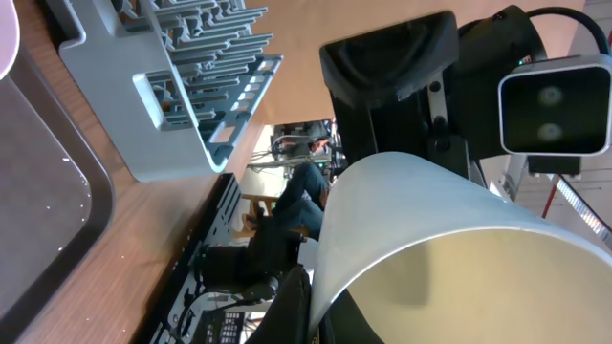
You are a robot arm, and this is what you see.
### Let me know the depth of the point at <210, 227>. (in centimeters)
49.2 cm

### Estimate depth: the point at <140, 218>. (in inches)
14.6 in

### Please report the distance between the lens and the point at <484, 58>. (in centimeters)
19.7 cm

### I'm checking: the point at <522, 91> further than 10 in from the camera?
no

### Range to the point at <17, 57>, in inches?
9.7 in

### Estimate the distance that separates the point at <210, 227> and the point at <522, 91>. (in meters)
0.447 m

